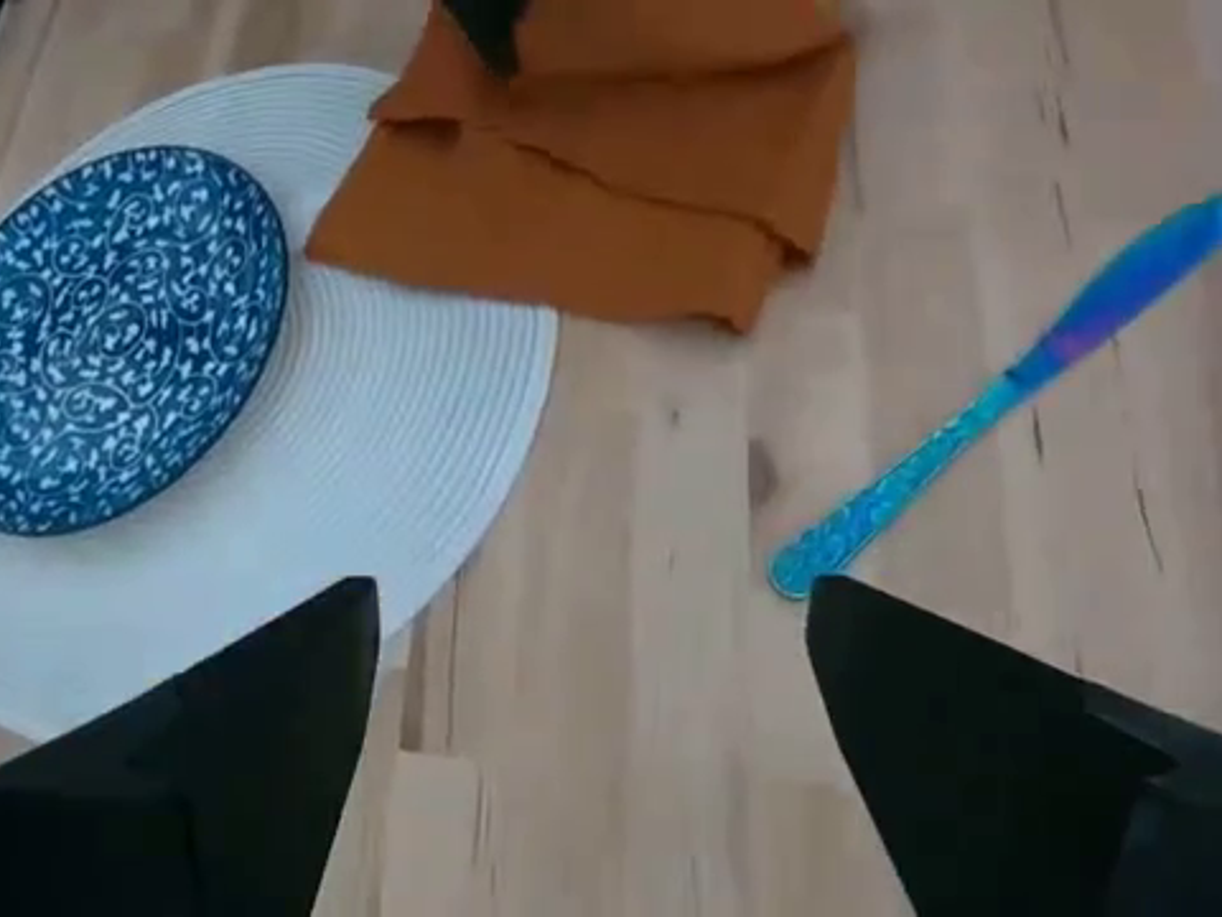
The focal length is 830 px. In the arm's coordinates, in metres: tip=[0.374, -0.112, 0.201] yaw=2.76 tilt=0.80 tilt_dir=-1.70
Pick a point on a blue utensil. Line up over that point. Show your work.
Blue utensil: pixel (1162, 255)
Where the gripper would land: (689, 738)
Gap right in the picture: about 0.185 m
Gap up in the picture: about 0.164 m
Picture right, in the arm's axes = (cos(yaw), sin(yaw)) = (cos(2.76), sin(2.76)) = (-0.928, 0.372)
Picture up, in the arm's axes = (-sin(yaw), cos(yaw)) = (-0.372, -0.928)
Move = gap right * picture right + gap up * picture up = 0.185 * (-0.928, 0.372) + 0.164 * (-0.372, -0.928) = (-0.233, -0.083) m
Goal = tip + move = (0.374, -0.112) + (-0.233, -0.083) = (0.141, -0.195) m
Length of the move = sqrt((-0.233)^2 + (-0.083)^2) = 0.247 m
Lined up before moving (within 0.02 m)? 0.247 >= 0.02, so no
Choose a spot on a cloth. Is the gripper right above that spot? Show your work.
Cloth: pixel (602, 187)
Where the gripper would land: (689, 738)
Gap right in the picture: about -0.018 m
Gap up in the picture: about 0.236 m
Picture right, in the arm's axes = (cos(yaw), sin(yaw)) = (cos(2.76), sin(2.76)) = (-0.928, 0.372)
Picture up, in the arm's axes = (-sin(yaw), cos(yaw)) = (-0.372, -0.928)
Move = gap right * picture right + gap up * picture up = -0.018 * (-0.928, 0.372) + 0.236 * (-0.372, -0.928) = (-0.071, -0.226) m
Goal = tip + move = (0.374, -0.112) + (-0.071, -0.226) = (0.303, -0.338) m
Length of the move = sqrt((-0.071)^2 + (-0.226)^2) = 0.237 m
Lined up (within 0.02 m)? 0.237 >= 0.02, so no
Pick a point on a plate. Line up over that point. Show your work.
Plate: pixel (110, 317)
Where the gripper would land: (689, 738)
Gap right in the picture: about -0.271 m
Gap up in the picture: about 0.207 m
Picture right, in the arm's axes = (cos(yaw), sin(yaw)) = (cos(2.76), sin(2.76)) = (-0.928, 0.372)
Picture up, in the arm's axes = (-sin(yaw), cos(yaw)) = (-0.372, -0.928)
Move = gap right * picture right + gap up * picture up = -0.271 * (-0.928, 0.372) + 0.207 * (-0.372, -0.928) = (0.174, -0.293) m
Goal = tip + move = (0.374, -0.112) + (0.174, -0.293) = (0.548, -0.405) m
Length of the move = sqrt(0.174^2 + (-0.293)^2) = 0.341 m
Lined up before moving (within 0.02 m)? 0.341 >= 0.02, so no
